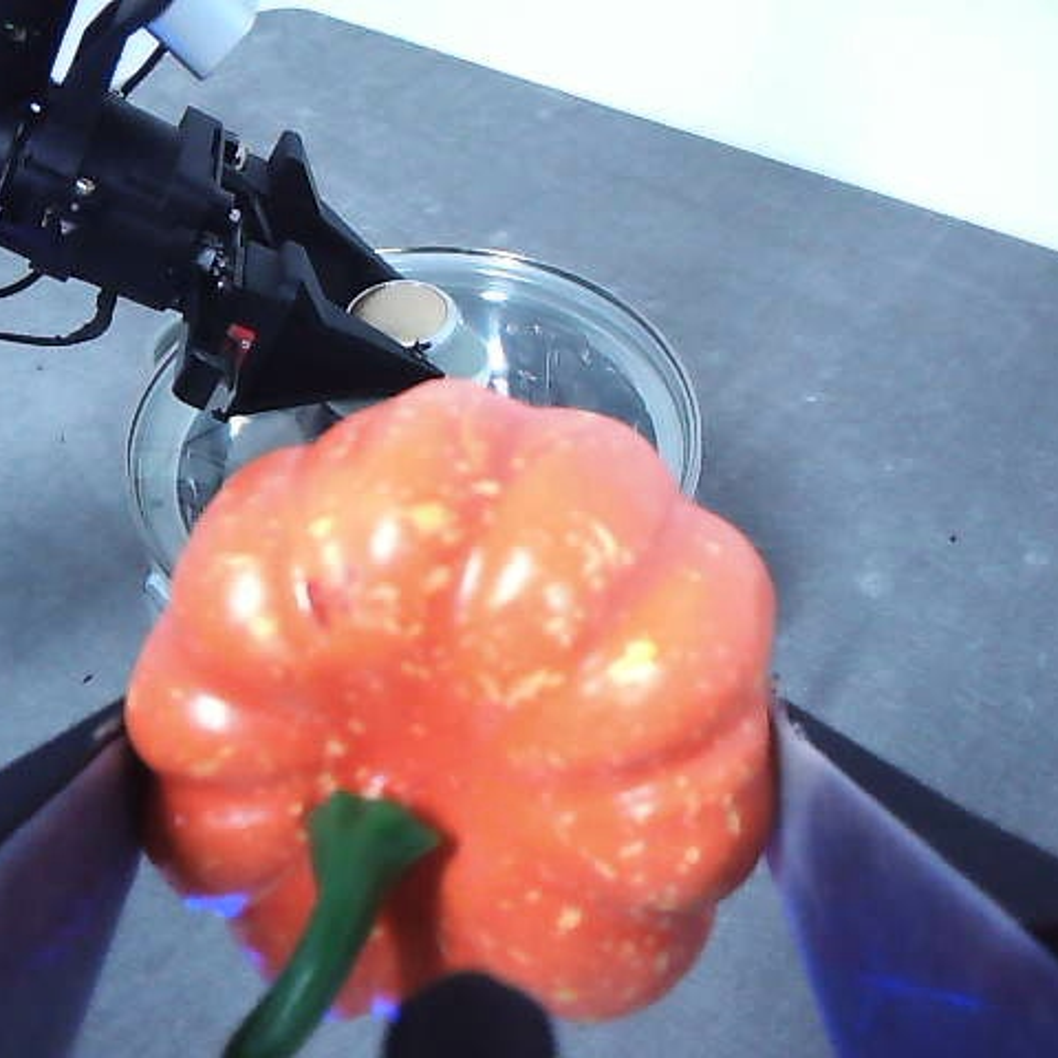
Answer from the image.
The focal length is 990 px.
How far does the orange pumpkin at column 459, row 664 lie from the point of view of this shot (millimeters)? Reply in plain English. The orange pumpkin at column 459, row 664 sits 97 mm from the camera.
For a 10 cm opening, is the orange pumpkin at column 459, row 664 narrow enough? yes
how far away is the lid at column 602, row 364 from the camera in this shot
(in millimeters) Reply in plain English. The distance from the camera to the lid at column 602, row 364 is 469 mm.
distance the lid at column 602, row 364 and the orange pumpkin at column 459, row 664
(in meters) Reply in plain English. Going straight from the lid at column 602, row 364 to the orange pumpkin at column 459, row 664 covers 0.389 m.
